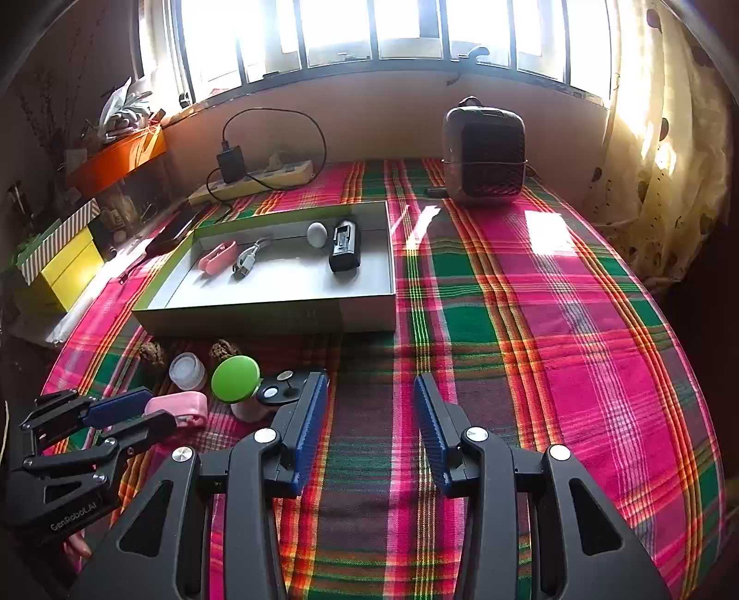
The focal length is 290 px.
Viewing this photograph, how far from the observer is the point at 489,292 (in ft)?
0.727

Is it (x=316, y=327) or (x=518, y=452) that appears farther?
(x=316, y=327)

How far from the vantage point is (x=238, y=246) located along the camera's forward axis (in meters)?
0.315

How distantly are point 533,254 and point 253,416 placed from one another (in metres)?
0.295

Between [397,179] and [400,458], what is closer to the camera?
[400,458]

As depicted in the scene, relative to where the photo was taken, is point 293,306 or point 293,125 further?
point 293,125

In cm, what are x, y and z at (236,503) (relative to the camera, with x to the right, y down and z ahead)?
(-3.1, 4.5, 5.0)

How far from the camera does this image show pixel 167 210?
0.524 metres

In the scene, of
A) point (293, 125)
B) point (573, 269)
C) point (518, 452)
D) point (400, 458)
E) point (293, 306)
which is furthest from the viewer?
point (293, 125)

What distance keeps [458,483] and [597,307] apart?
0.236 meters

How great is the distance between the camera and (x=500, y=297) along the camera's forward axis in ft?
0.711

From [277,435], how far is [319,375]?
39 mm

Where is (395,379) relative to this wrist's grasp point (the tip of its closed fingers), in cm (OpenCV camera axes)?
(1.7, 0.8, 4.8)

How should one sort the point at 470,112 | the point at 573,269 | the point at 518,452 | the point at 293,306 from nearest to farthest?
the point at 518,452, the point at 293,306, the point at 573,269, the point at 470,112

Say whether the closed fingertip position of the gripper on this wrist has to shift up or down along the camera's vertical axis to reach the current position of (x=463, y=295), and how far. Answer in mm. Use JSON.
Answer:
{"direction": "up", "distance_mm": 48}

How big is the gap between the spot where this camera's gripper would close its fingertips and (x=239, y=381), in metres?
0.078

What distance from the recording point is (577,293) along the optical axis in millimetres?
214

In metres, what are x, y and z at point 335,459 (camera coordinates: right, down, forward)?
(-0.018, 0.084, 0.143)

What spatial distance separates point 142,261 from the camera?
339 millimetres

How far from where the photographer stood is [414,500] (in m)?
0.122

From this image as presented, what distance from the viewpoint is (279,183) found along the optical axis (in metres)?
0.451

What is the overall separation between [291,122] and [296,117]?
0.051 ft

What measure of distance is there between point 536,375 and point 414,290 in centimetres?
12.0

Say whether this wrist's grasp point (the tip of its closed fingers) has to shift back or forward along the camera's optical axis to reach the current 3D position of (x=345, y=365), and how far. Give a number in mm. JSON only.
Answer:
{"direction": "forward", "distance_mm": 59}

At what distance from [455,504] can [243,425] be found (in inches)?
5.33

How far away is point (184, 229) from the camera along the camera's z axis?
36.8cm

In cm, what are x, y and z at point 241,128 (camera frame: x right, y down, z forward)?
(-27.4, -39.3, 48.1)
